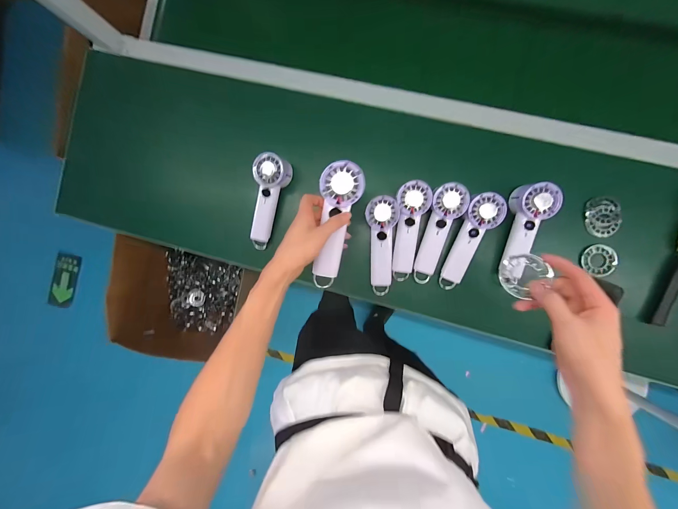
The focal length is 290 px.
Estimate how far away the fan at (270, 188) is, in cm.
60.1
